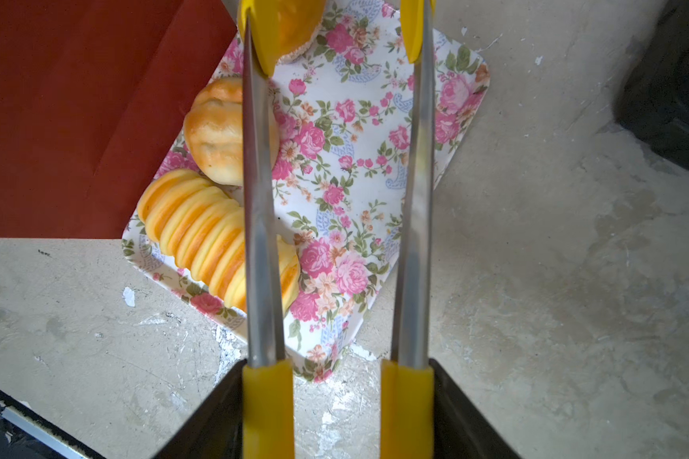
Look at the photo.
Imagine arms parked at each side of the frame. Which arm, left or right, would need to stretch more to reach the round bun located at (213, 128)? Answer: Right
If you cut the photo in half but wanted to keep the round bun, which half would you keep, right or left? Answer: Left
